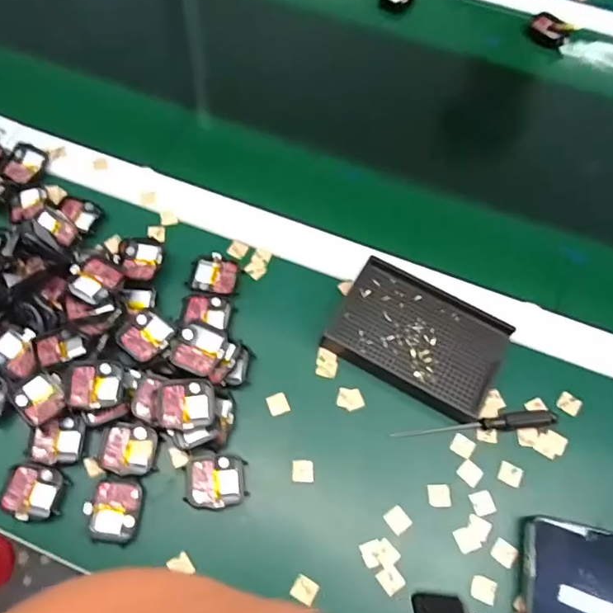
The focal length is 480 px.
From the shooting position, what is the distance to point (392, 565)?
0.346 metres

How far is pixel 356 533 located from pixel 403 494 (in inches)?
1.86

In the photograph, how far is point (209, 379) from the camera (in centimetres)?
37.4

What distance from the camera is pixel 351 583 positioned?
0.339 m

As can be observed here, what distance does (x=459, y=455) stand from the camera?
0.387 m

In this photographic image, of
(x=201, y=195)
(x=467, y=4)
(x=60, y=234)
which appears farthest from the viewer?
(x=467, y=4)

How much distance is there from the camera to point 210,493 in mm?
349

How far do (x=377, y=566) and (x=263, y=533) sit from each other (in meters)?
0.086

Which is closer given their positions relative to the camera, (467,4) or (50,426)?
(50,426)

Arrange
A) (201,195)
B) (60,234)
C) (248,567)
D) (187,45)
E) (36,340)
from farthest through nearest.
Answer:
(187,45)
(201,195)
(60,234)
(36,340)
(248,567)

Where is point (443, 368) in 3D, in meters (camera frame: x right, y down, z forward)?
(0.111, 0.052, 0.403)

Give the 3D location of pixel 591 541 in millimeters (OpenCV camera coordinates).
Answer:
(203, 169, 352)

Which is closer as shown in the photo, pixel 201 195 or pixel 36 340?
pixel 36 340

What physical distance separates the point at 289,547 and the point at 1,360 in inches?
10.57

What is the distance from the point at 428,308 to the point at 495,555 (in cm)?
19.7

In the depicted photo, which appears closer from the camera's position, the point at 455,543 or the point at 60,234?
the point at 455,543

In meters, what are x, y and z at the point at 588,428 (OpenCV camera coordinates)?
(0.228, 0.100, 0.405)

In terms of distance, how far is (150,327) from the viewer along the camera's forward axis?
1.257 feet

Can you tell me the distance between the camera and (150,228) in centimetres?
45.7

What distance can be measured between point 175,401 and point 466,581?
250 millimetres

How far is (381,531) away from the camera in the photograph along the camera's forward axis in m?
0.356

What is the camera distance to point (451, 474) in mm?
379

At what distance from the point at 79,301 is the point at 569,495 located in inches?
16.43
